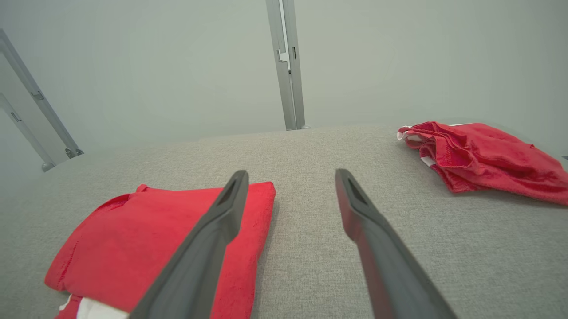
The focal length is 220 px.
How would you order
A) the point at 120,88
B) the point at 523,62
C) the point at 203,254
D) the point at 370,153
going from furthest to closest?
the point at 120,88, the point at 523,62, the point at 370,153, the point at 203,254

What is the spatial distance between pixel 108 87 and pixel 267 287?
872mm

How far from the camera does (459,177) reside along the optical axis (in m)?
0.248

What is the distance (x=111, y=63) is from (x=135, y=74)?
0.281ft

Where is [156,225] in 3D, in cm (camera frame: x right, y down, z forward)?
(-13.0, 6.9, 22.2)

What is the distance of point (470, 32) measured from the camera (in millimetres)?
485

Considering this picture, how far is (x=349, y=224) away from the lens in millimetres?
85

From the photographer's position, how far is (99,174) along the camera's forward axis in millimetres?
422

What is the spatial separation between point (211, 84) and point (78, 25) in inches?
17.55

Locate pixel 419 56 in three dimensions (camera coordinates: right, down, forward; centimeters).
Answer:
(34.1, -25.5, 53.4)

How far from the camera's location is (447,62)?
528mm

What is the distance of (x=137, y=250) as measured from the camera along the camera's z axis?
20.4 centimetres

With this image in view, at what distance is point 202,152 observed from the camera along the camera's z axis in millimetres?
434

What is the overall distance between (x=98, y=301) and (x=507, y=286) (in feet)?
1.159

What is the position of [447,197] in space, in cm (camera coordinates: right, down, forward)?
(19.5, 4.7, 25.4)

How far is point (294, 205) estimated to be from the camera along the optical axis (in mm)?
273

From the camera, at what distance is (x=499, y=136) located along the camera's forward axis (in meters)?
0.297

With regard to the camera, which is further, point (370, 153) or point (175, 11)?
point (175, 11)

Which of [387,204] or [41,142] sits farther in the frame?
[41,142]

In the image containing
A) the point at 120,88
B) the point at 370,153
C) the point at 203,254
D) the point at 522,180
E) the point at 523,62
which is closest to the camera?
the point at 203,254

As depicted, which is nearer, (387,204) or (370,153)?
(387,204)

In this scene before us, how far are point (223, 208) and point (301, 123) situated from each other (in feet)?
2.065

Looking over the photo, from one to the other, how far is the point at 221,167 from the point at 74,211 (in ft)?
0.774
